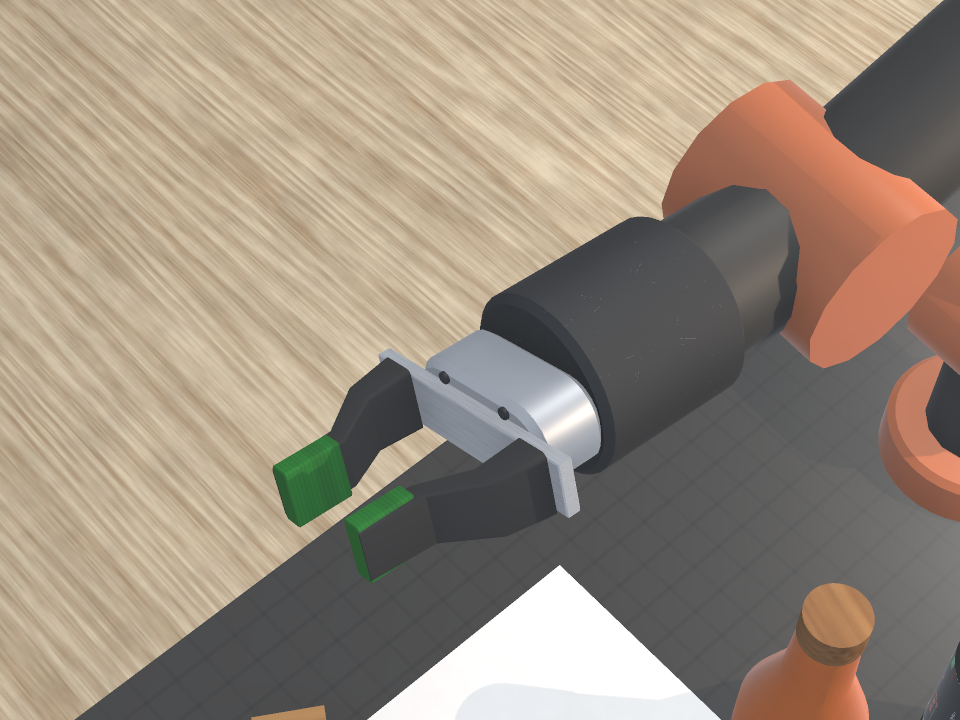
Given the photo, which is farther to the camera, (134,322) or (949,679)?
(134,322)

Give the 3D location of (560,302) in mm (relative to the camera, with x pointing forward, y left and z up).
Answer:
(624, -28, 20)

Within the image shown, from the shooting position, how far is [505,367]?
629 mm

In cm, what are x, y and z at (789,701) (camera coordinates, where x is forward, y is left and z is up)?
(78.0, -13.5, -14.9)

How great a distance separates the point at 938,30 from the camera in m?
0.691

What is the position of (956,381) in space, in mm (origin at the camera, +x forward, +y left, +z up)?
(982, -262, -12)

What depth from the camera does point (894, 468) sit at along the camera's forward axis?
104.0cm

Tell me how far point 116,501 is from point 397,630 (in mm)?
887

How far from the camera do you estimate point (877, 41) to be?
221.3 cm

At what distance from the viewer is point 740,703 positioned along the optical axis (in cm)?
81.4

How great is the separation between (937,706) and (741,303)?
32.9 centimetres

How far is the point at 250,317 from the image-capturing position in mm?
1955

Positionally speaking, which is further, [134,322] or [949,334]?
[134,322]

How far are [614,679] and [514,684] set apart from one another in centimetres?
5.5

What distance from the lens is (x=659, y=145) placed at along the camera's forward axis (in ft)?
6.917

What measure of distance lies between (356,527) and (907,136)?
0.265m

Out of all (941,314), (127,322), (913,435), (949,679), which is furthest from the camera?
(127,322)

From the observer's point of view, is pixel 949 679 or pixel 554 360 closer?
pixel 554 360

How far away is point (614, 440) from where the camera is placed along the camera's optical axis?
2.054 ft

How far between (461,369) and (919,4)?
1.772m

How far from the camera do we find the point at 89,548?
178.5cm

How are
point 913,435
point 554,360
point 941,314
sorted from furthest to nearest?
point 913,435 → point 941,314 → point 554,360

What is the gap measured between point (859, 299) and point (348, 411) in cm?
20.0
